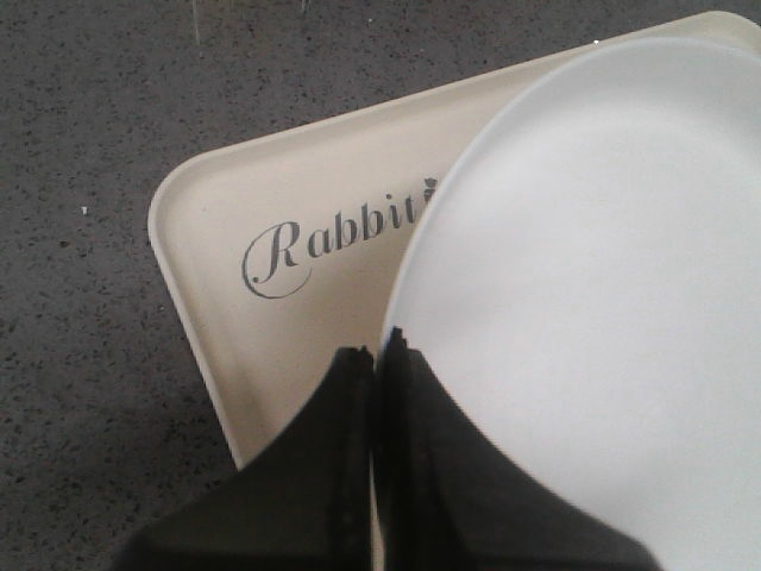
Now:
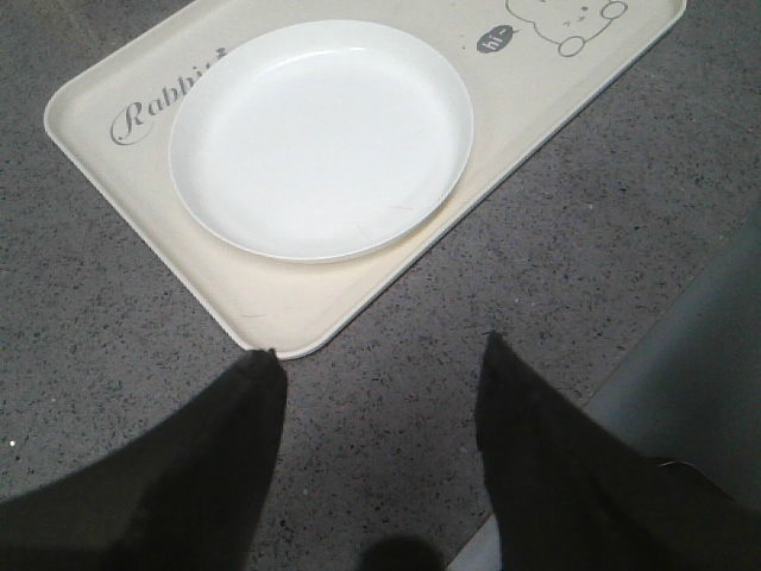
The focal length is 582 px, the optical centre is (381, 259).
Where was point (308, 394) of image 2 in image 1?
out of view
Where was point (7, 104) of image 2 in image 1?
[90, 131]
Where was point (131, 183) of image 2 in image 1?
[255, 376]
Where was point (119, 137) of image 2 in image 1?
[254, 277]
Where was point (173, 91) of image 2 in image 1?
[350, 224]
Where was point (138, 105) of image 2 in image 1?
[295, 229]
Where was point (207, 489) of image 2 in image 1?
on the gripper
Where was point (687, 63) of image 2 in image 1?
out of view
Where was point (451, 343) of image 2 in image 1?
out of view
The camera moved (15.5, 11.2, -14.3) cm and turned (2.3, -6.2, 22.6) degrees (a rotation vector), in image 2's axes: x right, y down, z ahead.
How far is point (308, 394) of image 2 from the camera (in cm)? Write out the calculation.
Same point in image 1: out of view, so can't triangulate
Depth: about 29.4 cm
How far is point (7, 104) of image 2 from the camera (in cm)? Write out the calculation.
Same point in image 1: (90, 131)
Lens distortion: small
Corrected for the turn = (90, 131) rotated by (-2.3, 6.2, -22.6) degrees = (144, 263)
Parallax in y = 263 - 104 = 159 px
Pixels from centre = 263 - 259 = 4 px
Depth = (focal length * move down - pixels from centre * move ahead) / parallax = (582 * 11.2 - 4 * (-14.3)) / 159 = (6518.4 - (-57.2)) / 159 = 6575.6 / 159 = 41.4 cm
